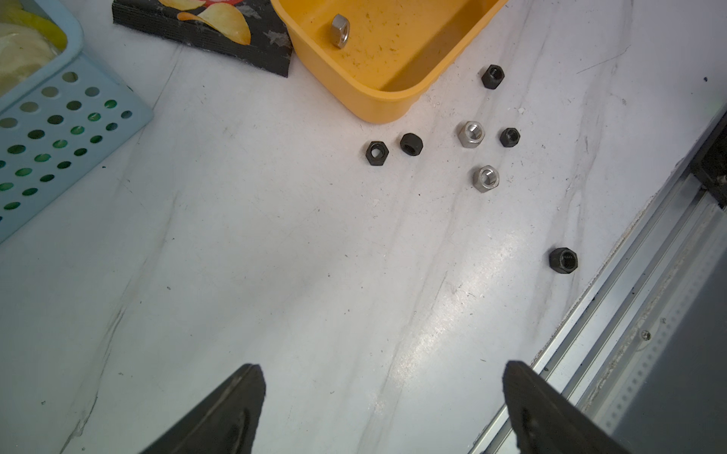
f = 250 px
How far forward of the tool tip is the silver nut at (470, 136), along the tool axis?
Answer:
23.1 cm.
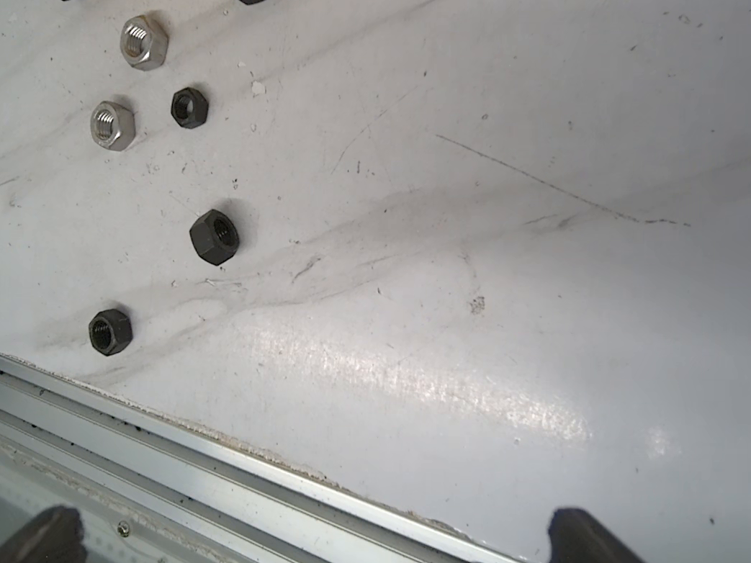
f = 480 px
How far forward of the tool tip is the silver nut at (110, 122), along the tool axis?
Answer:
22.9 cm.
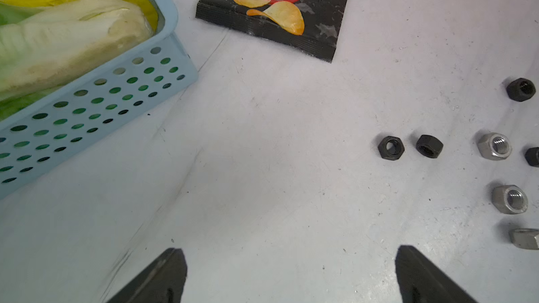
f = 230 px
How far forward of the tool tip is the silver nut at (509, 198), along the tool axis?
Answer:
10.5 cm.
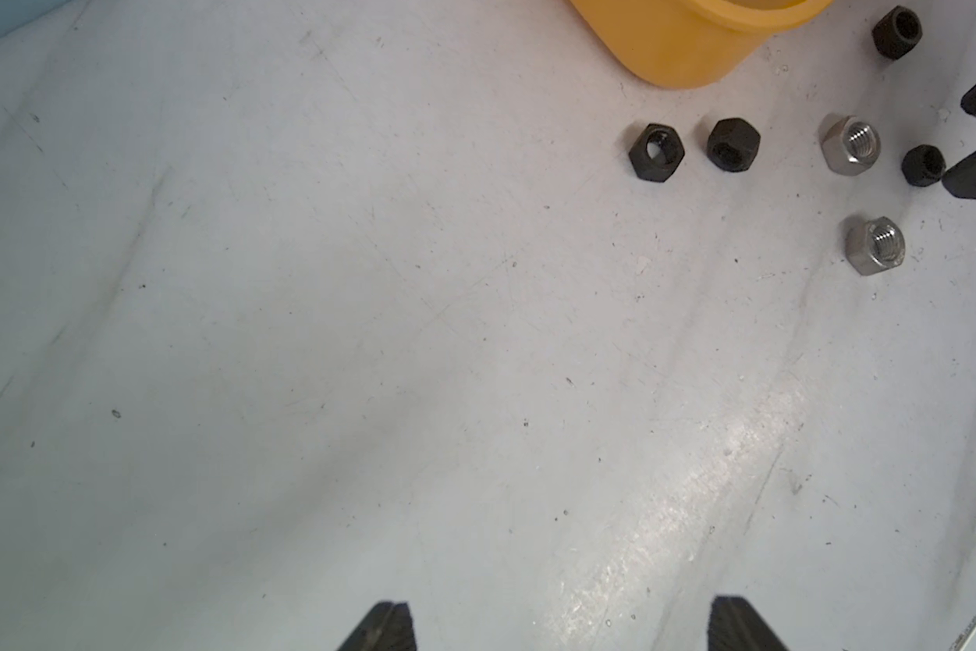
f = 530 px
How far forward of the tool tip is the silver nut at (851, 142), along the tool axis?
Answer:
21.0 cm.
